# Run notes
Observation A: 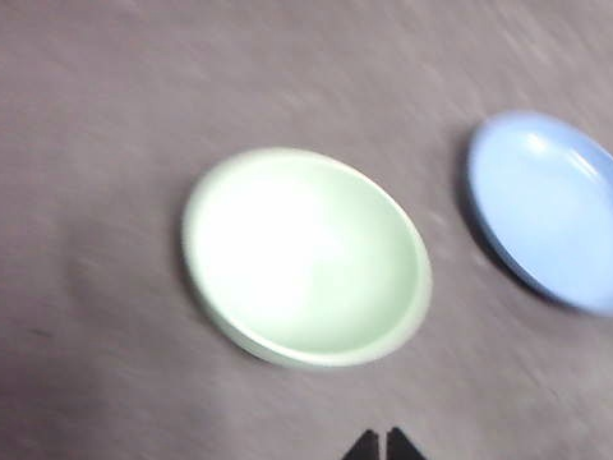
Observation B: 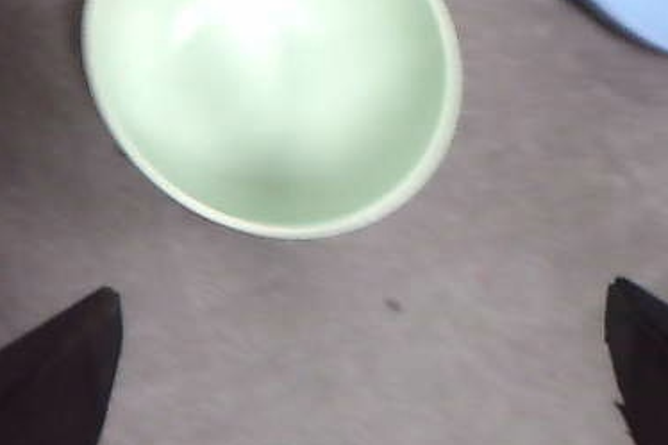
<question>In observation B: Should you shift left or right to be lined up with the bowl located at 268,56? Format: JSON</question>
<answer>{"answer": "left"}</answer>
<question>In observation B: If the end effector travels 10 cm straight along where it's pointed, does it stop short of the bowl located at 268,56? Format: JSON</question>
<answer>{"answer": true}</answer>
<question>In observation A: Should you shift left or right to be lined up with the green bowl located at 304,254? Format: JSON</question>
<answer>{"answer": "left"}</answer>
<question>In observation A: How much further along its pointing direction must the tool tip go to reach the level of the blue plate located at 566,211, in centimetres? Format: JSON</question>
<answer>{"answer_cm": 41.3}</answer>
